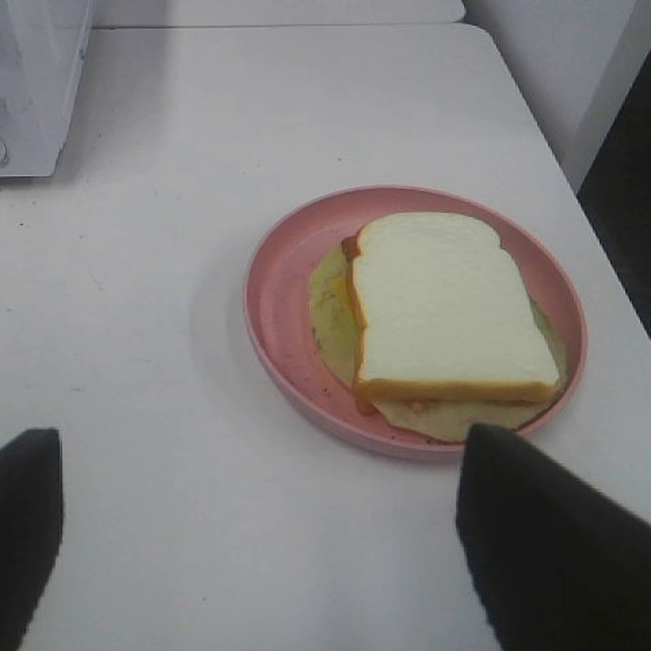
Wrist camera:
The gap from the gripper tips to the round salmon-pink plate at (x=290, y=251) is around 0.346 m.
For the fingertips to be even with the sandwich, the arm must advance 0.245 m.
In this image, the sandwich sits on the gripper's right.
